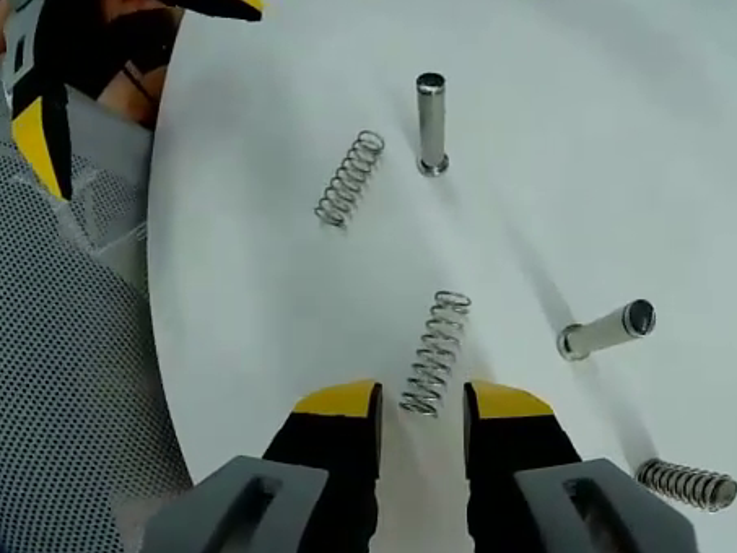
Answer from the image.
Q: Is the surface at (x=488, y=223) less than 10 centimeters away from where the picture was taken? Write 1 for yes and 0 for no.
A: 0
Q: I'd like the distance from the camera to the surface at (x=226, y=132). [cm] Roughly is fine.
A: 21 centimeters
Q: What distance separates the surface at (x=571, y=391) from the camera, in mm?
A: 123 millimeters
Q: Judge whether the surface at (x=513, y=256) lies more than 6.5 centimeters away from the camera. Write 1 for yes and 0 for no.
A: 1
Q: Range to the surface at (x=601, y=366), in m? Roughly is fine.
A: 0.12 meters
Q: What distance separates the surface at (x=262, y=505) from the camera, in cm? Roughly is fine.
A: 6 centimeters
